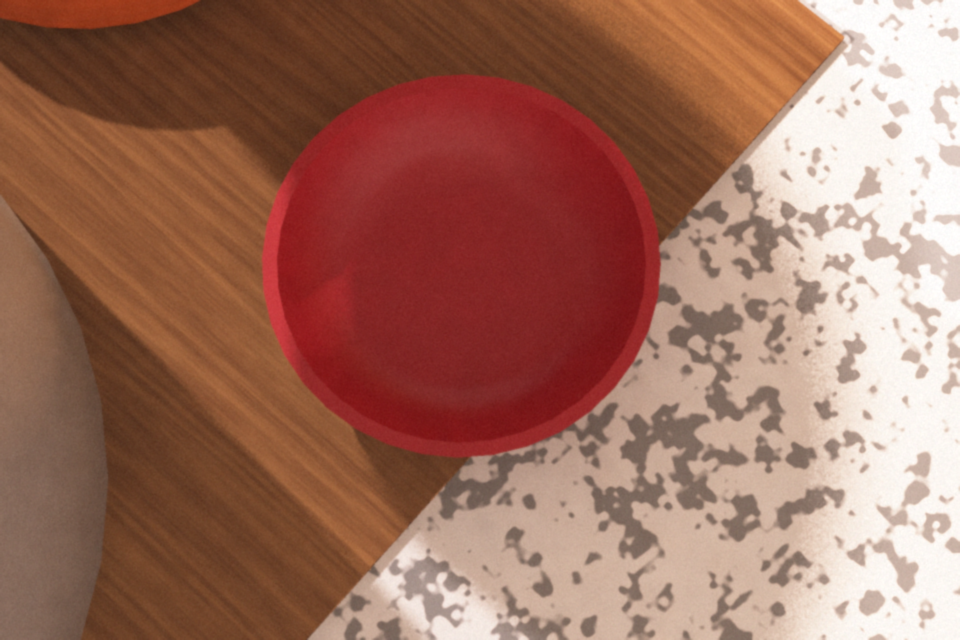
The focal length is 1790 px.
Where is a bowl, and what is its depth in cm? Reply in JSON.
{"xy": [461, 265], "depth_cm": 37.7}
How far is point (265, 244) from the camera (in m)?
0.363
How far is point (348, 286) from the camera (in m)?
0.376
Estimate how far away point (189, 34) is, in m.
0.395
